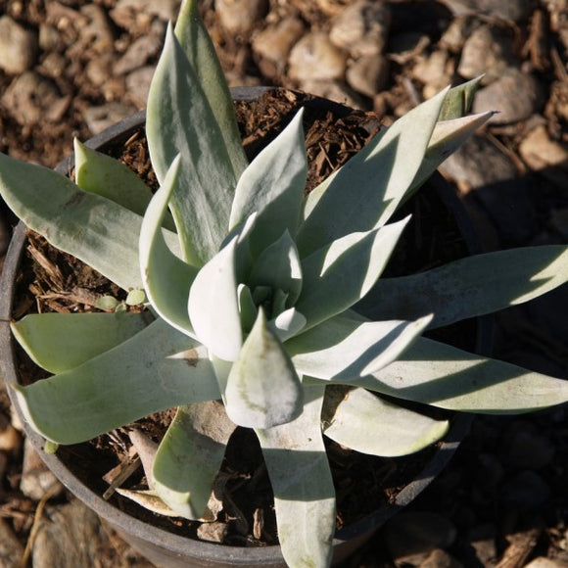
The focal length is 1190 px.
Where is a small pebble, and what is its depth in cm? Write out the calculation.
Pixel: (510, 97)
Endpoints: (472, 108), (541, 89)
Apparent span = sqrt((541 - 472)**2 + (108 - 89)**2) = 72 px
True span ~ 3.2 cm
Depth = focal length * true span / apparent span = 1190 * 3.2 / 72 = 52.9 cm
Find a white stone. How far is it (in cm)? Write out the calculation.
Pixel: (316, 59)
Endpoints: (288, 59), (346, 60)
Apparent span = sqrt((346 - 288)**2 + (60 - 59)**2) = 58 px
True span ~ 2.6 cm
Depth = focal length * true span / apparent span = 1190 * 2.6 / 58 = 53.3 cm
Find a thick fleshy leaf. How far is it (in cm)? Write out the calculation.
Pixel: (197, 152)
Endpoints: (169, 26), (211, 258)
Apparent span = sqrt((211 - 169)**2 + (258 - 26)**2) = 236 px
True span ~ 7.4 cm
Depth = focal length * true span / apparent span = 1190 * 7.4 / 236 = 37.3 cm
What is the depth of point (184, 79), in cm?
36.5
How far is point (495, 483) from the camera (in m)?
0.491
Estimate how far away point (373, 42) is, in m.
0.525
